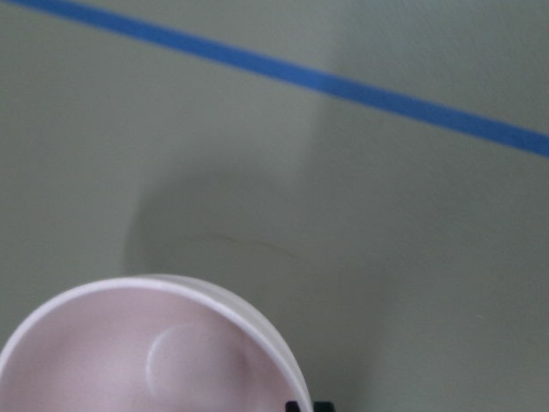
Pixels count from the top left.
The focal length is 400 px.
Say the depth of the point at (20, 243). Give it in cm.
Looks like 22cm.
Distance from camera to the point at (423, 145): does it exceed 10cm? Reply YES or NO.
YES
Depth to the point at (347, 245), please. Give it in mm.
Estimated at 202mm.
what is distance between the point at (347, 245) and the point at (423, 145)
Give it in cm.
Just about 6cm.
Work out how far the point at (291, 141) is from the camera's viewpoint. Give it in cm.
That's 20cm.
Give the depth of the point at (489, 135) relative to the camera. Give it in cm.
Close to 19cm.
